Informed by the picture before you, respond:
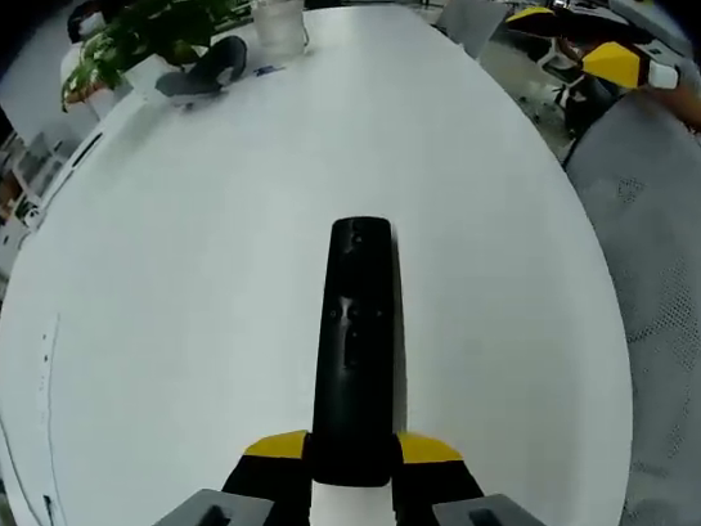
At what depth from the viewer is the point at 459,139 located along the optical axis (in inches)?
9.14

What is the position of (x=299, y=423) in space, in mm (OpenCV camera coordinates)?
(-29, 87, 129)

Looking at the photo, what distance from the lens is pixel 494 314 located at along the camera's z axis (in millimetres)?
150

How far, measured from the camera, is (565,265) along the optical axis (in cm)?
16.2

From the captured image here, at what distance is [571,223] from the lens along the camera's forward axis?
0.180 meters

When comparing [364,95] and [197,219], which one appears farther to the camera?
[364,95]

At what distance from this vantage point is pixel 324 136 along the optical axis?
9.56 inches

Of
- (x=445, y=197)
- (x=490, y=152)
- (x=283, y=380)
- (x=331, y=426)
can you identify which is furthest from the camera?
(x=490, y=152)

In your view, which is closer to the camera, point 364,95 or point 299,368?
point 299,368

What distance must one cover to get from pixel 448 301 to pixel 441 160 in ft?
0.429

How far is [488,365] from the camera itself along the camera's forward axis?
13.5 centimetres

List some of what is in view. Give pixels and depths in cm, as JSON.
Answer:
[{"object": "white table", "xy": [187, 288], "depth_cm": 17.6}, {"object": "long black remote control", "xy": [354, 340], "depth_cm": 12.0}]

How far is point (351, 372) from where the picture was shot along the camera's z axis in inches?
4.43

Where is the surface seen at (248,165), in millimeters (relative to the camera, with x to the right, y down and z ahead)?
(-95, -94, 234)

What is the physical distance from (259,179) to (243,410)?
0.183 meters

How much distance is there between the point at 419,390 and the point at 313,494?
0.086 m

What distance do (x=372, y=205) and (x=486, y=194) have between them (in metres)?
0.094

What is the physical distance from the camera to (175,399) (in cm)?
13.7
